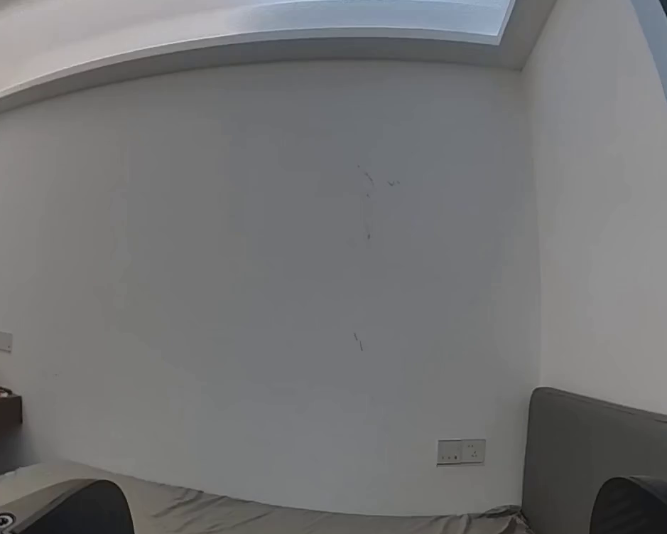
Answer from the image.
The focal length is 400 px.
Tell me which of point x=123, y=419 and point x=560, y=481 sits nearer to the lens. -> point x=560, y=481
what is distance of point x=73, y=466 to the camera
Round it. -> 1.4 m
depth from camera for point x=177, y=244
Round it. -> 1.6 m
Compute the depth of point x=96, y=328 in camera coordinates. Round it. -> 1.5 m
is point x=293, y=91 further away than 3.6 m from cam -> no
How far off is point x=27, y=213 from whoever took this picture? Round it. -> 1.7 m
